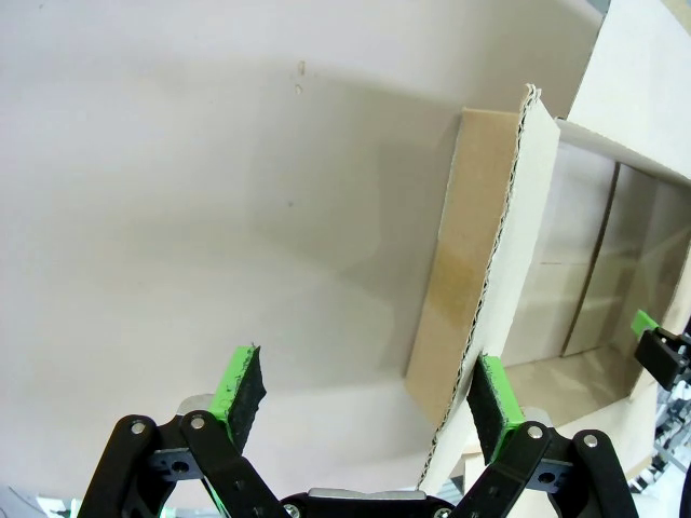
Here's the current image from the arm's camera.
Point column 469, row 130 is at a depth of 271 millimeters.
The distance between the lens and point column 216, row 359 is 290 millimeters.
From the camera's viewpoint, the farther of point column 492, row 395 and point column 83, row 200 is point column 83, row 200.
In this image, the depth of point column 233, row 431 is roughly 101 millimeters.
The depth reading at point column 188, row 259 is 255 millimeters.
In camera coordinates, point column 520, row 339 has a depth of 393 millimeters.
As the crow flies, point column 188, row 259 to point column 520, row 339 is 340 millimeters.
